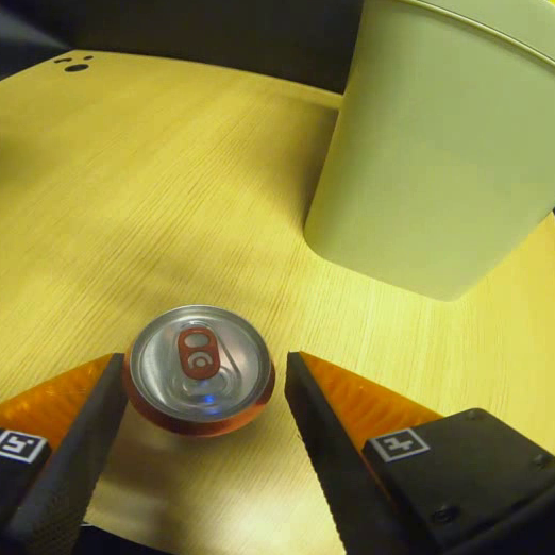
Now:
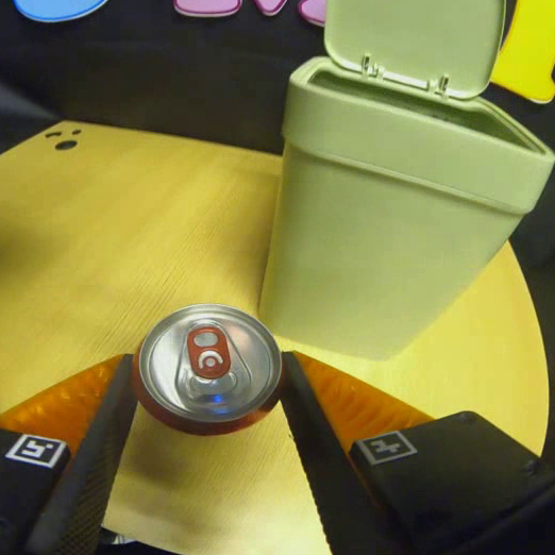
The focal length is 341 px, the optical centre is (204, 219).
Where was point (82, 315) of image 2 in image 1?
[79, 231]
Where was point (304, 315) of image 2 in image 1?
[371, 233]
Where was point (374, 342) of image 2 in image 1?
[448, 275]
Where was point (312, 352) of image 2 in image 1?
[371, 287]
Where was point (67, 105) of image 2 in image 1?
[80, 36]
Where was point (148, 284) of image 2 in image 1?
[166, 197]
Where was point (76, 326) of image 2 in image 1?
[69, 245]
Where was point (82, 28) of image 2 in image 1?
out of view
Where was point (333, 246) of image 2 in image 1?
[426, 127]
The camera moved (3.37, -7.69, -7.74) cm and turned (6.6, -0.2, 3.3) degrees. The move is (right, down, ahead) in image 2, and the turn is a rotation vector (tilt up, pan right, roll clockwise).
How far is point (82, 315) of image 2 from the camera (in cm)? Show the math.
In image 1: (79, 231)
Lens distortion: too large to triangulate
Depth ≈ 37.5 cm
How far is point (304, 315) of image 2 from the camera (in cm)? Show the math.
In image 1: (371, 233)
Lens distortion: too large to triangulate
Depth ≈ 32.2 cm
